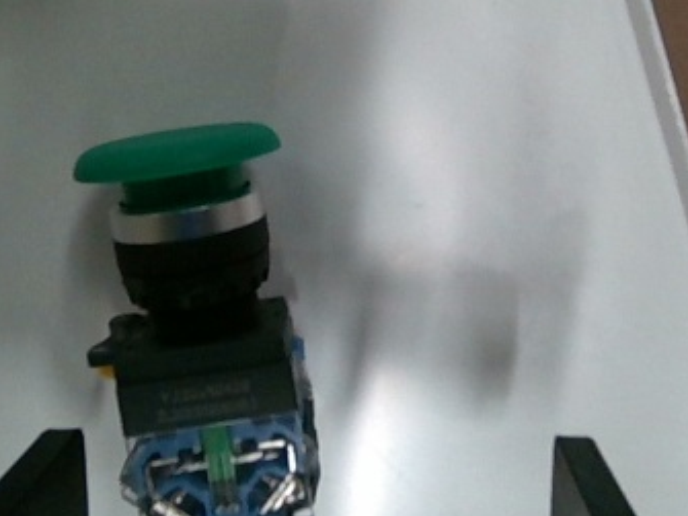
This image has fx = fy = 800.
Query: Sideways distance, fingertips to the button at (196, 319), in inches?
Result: I'd say 0.9 inches left.
